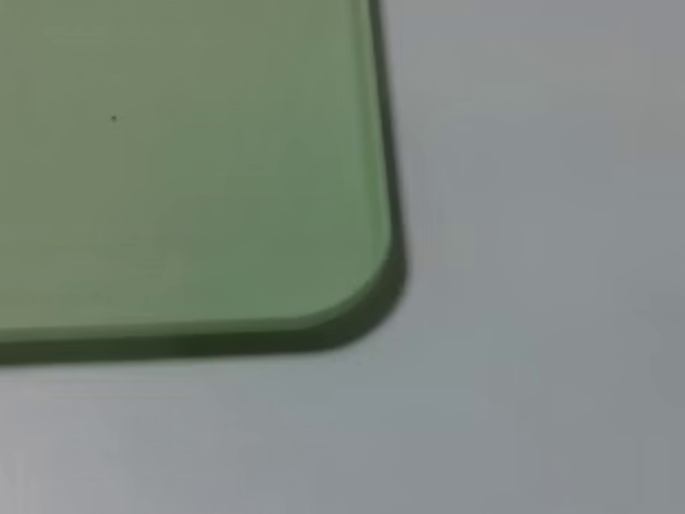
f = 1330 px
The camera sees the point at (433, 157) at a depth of 17.5 in.
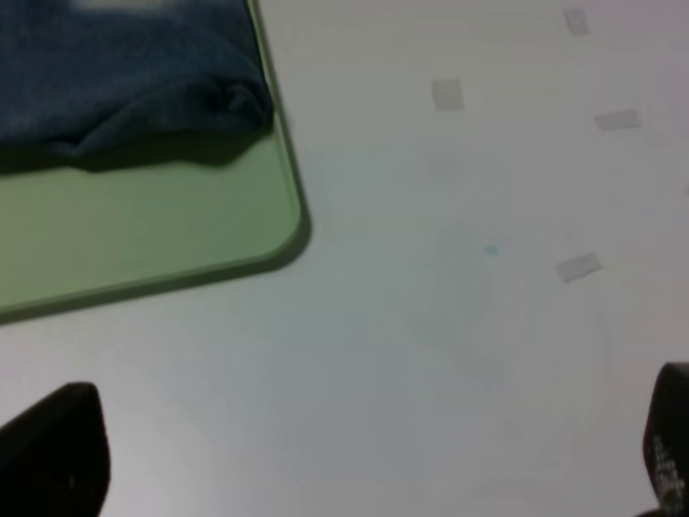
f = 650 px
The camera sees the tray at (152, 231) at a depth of 16.3 in.
